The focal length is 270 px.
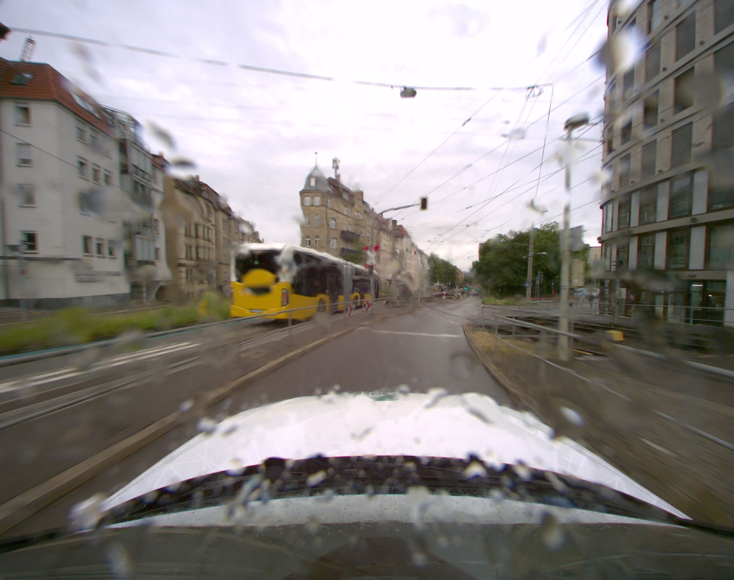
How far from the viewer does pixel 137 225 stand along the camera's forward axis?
28.2 meters

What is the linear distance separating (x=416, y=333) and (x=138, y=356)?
7.78 m

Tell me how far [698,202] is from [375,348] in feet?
63.4

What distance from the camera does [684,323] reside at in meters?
13.6

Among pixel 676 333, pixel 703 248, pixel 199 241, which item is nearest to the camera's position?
pixel 676 333

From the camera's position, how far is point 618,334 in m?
10.2

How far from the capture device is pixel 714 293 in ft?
45.0

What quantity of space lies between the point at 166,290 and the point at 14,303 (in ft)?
54.1

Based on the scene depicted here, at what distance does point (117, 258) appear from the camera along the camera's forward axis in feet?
82.1

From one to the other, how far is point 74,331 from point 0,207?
836 inches

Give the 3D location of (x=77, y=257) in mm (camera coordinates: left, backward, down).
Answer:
(22395, -20853, -2344)

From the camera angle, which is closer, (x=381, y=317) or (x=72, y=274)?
(x=381, y=317)

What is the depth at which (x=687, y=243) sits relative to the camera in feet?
48.6

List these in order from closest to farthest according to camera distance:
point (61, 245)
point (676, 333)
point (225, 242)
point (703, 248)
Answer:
point (676, 333), point (703, 248), point (61, 245), point (225, 242)

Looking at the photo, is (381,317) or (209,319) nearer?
(209,319)

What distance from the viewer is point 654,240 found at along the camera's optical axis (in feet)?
54.3

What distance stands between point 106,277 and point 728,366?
116 feet

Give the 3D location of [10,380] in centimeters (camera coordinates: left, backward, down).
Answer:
(618, -470, 155)

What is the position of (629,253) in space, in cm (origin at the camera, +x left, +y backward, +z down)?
(-1721, -1835, -230)

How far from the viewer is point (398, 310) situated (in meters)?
19.1

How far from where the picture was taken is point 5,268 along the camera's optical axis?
19.0 metres

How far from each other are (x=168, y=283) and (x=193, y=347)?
36.1 meters

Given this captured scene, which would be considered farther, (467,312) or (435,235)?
(435,235)
